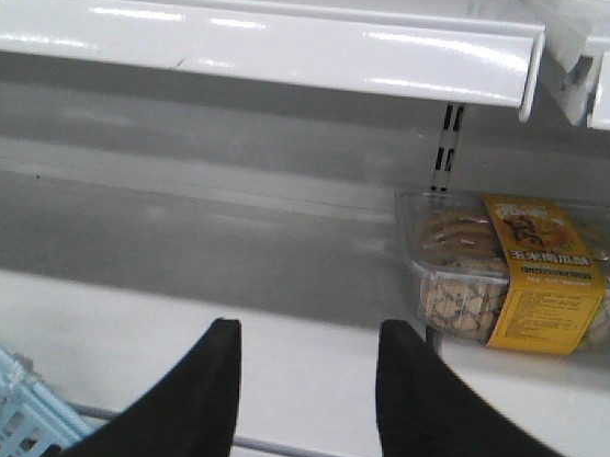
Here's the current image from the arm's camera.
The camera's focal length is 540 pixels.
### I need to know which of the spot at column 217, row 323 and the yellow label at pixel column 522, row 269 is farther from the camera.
yellow label at pixel column 522, row 269

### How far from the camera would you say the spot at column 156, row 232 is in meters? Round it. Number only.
0.64

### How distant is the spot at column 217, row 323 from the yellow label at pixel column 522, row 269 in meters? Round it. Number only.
0.38

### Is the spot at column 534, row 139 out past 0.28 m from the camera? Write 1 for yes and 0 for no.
1

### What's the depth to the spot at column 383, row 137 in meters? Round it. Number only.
0.63

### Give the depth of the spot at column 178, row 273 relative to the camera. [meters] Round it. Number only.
0.57

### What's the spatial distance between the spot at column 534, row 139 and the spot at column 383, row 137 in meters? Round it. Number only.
0.16

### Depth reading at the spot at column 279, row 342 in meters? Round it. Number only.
0.49

